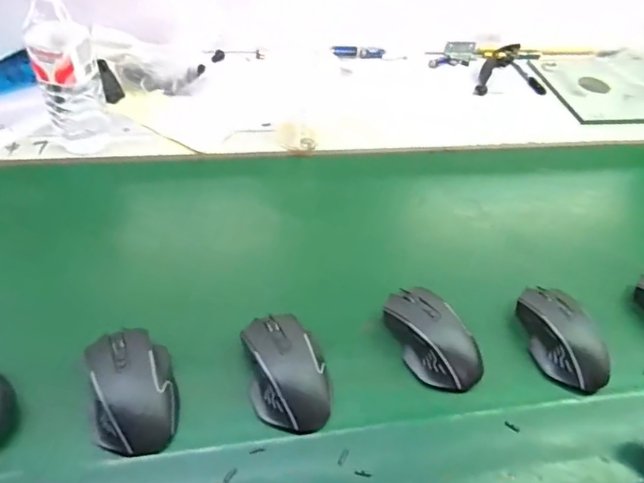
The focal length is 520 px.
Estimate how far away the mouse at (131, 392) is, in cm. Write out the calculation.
Opposite edges: (132, 328), (131, 456)
Actual span across the line of sight: about 11.3 cm
Span in pixels = sqrt((132 - 131)^2 + (456 - 328)^2) = 128 px
Depth = focal length * actual span / span in pixels = 520 * 11.3 / 128 = 45.9 cm
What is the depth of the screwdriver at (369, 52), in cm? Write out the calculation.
Opposite edges: (332, 54), (406, 56)
Actual span across the line of sight: about 13.6 cm
Span in pixels = sqrt((406 - 332)^2 + (56 - 54)^2) = 74 px
Depth = focal length * actual span / span in pixels = 520 * 13.6 / 74 = 95.6 cm
